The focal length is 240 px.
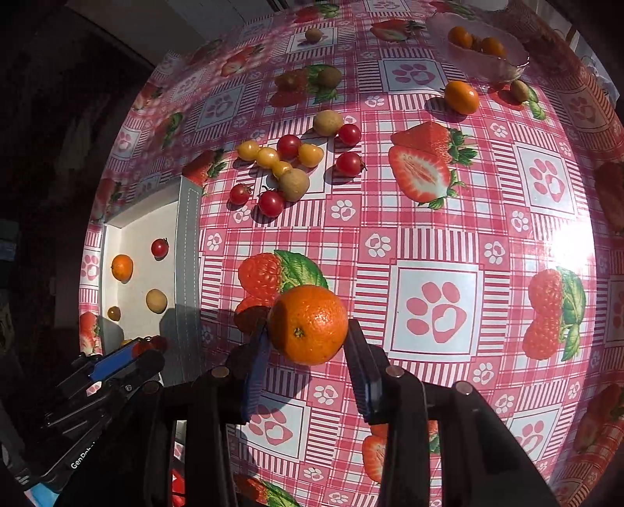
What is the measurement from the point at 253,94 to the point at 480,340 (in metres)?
0.360

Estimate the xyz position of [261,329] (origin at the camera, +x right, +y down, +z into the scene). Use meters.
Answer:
(-0.021, 0.030, 0.110)

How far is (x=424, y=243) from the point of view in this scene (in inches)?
6.47

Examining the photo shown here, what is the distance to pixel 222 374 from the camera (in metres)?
0.076

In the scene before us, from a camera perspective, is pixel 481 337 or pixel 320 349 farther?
pixel 481 337

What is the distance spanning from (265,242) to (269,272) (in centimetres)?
2.7

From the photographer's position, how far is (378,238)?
179 millimetres

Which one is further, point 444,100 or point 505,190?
point 444,100

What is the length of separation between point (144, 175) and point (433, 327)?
1.432 ft

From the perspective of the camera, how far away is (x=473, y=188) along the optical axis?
155mm

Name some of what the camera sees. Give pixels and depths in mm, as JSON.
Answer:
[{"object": "mandarin", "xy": [308, 324], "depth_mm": 99}, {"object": "checked tablecloth", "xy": [428, 218], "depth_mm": 165}]

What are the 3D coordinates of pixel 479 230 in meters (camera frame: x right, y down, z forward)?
(0.135, -0.028, 0.151)

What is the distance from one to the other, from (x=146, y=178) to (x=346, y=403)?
406mm

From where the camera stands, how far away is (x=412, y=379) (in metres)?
0.073

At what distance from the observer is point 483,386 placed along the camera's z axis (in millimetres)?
133

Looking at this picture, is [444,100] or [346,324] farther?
[444,100]

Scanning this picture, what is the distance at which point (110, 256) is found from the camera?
0.295 m

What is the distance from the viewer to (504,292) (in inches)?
5.44
